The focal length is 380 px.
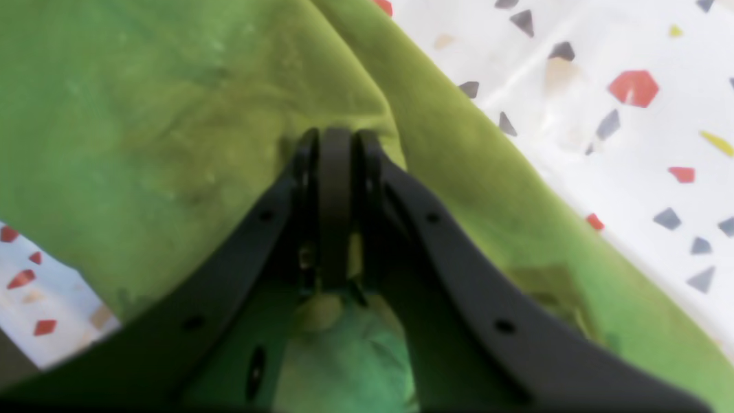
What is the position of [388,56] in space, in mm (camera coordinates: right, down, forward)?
(7, -50, 125)

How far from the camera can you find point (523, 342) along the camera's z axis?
0.06 meters

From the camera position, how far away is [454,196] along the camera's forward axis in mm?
126

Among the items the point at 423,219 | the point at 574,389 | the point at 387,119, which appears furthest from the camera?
the point at 387,119

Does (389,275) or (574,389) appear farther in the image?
(389,275)

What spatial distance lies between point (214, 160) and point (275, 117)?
0.091 feet

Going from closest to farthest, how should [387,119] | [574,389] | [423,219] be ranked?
1. [574,389]
2. [423,219]
3. [387,119]

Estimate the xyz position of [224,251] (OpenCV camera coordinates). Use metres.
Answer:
(-0.028, 0.009, 0.073)

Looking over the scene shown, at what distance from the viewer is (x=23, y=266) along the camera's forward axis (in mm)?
182

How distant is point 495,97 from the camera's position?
0.449ft

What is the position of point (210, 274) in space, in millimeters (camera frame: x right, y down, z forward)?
(-28, 12, 67)

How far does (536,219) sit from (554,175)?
2.6 cm

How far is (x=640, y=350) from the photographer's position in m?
0.13

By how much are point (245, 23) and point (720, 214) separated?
17.4 centimetres

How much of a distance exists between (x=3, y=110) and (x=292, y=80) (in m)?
0.12

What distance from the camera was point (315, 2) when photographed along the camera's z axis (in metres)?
0.12

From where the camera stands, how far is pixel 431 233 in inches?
3.07

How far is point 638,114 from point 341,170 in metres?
0.11

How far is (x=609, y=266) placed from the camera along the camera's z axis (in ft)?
0.41

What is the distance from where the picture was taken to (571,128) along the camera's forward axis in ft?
0.44

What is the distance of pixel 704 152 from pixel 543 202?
0.06 meters

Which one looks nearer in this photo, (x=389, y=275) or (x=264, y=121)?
(x=389, y=275)

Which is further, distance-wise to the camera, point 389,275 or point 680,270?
point 680,270
